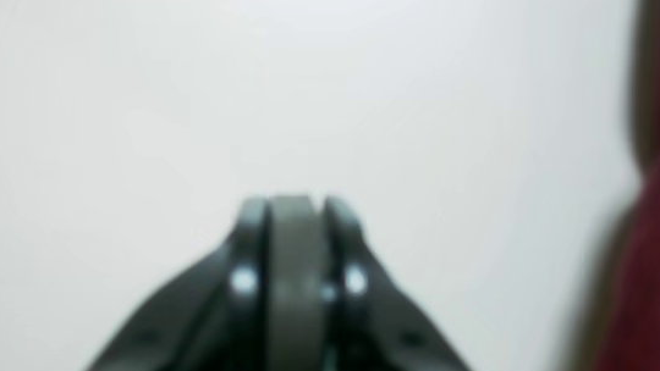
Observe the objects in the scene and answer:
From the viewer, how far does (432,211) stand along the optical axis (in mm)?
134

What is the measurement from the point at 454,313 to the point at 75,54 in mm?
92

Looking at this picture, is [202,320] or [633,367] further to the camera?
[633,367]

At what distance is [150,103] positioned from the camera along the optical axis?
0.441 ft

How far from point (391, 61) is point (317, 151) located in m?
0.02

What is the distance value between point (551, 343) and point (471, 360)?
16mm

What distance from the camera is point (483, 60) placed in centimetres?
13.4

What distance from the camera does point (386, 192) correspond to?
0.441ft

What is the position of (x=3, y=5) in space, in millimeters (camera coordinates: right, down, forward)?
(-65, -36, 134)

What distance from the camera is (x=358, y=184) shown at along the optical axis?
13.4cm

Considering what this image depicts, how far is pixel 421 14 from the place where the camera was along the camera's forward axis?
13.4cm

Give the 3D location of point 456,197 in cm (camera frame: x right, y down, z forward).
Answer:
(2.5, 0.3, 13.4)

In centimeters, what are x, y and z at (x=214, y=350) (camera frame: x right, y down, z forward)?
(-1.6, 2.3, 8.9)

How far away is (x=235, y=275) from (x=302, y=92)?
50mm

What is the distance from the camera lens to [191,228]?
5.29 inches

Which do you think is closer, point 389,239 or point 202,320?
point 202,320

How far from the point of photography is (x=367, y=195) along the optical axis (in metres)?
0.13

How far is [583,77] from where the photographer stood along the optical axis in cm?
13.5

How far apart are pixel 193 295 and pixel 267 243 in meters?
0.01

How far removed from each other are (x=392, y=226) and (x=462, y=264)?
1.6 centimetres
